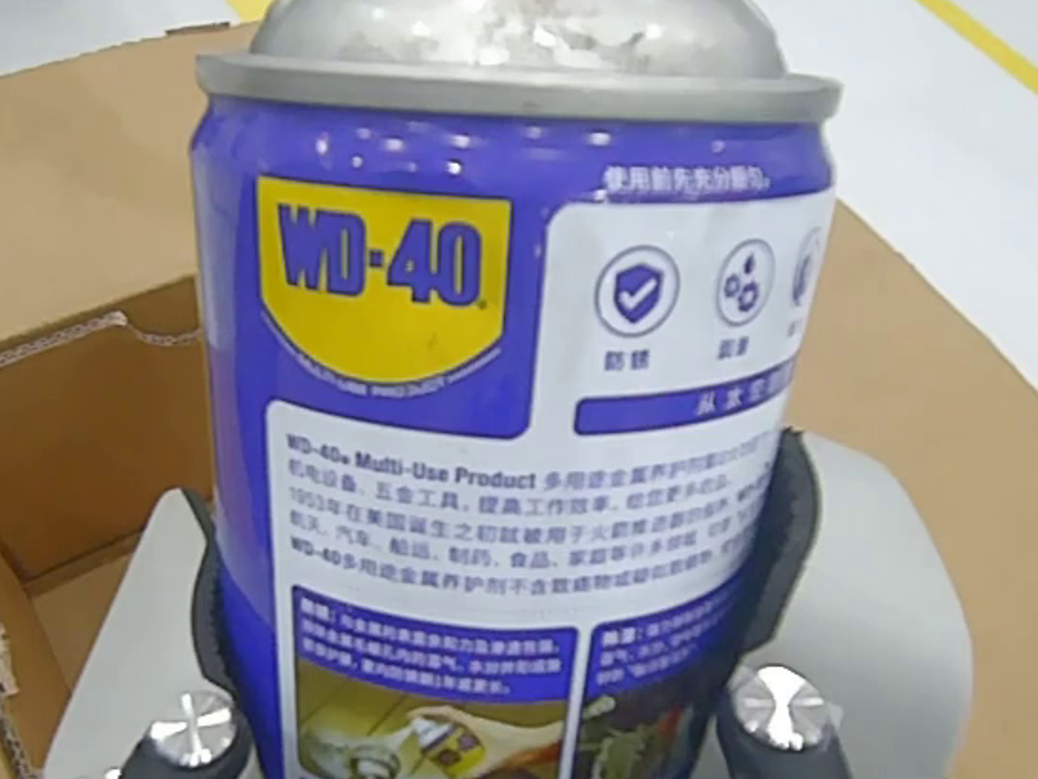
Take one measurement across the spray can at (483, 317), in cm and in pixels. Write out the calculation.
Real span ≈ 5.6 cm
Opposite edges: (206, 317), (807, 317)
Apparent span = 807 − 206 = 601 px
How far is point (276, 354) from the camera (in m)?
0.078
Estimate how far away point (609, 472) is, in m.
0.078
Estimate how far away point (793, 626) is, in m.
0.086
